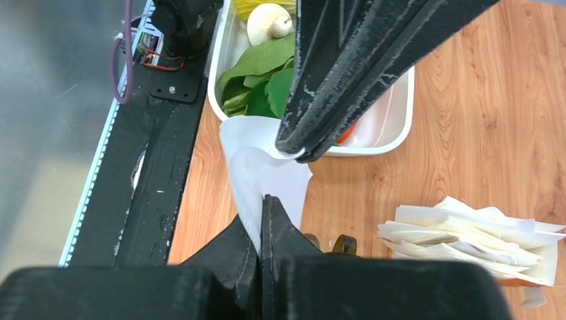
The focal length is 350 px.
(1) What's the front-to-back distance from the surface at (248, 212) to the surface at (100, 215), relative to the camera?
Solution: Approximately 0.319 m.
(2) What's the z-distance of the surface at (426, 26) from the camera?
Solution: Approximately 0.091 m.
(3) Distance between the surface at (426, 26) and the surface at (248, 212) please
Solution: Approximately 0.078 m.
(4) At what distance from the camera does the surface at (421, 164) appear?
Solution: Approximately 0.540 m.
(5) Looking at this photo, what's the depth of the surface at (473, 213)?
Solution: Approximately 0.380 m.
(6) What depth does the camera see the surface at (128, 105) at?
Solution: Approximately 0.494 m.
